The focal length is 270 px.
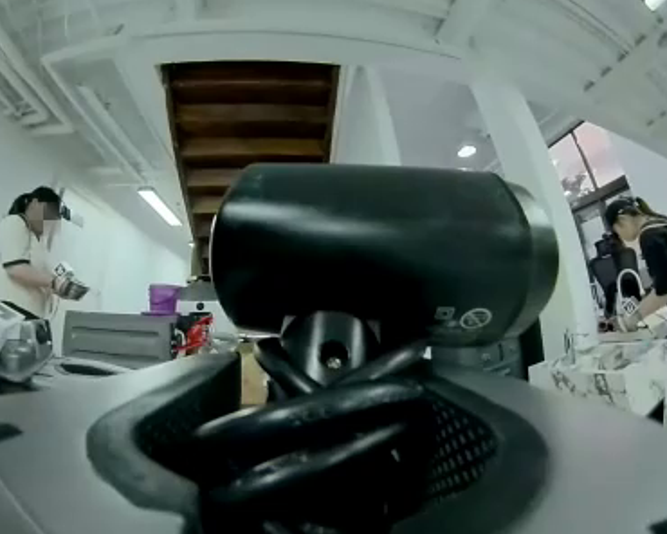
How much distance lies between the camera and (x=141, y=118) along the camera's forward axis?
1.757 metres

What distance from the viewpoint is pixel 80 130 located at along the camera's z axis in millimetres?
1578

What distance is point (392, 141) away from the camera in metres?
1.394

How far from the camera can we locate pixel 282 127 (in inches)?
74.82

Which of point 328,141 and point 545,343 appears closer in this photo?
point 545,343

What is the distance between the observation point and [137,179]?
2.488m

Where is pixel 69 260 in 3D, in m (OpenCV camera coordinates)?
(-2.604, 0.030, 2.041)

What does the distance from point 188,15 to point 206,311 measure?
180.6cm

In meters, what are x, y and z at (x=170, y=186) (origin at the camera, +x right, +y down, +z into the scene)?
(-1.987, -0.933, 2.883)

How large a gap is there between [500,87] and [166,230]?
4759mm

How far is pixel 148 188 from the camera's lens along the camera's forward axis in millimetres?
2658

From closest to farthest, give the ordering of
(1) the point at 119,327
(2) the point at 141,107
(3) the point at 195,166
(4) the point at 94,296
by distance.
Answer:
(1) the point at 119,327, (2) the point at 141,107, (3) the point at 195,166, (4) the point at 94,296

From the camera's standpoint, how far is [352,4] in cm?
123.0

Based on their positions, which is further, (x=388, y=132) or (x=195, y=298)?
(x=195, y=298)

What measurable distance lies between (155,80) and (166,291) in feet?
4.633

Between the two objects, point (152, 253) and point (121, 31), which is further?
point (152, 253)

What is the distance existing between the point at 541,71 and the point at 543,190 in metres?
1.461

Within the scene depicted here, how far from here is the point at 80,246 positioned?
219.8cm

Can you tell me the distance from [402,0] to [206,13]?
1247 millimetres

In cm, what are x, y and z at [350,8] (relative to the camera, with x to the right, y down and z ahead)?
(12.8, -160.5, 125.2)

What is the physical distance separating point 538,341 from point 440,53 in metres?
1.882

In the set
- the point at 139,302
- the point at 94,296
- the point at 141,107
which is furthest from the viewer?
the point at 139,302

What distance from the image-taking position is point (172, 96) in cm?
152.4
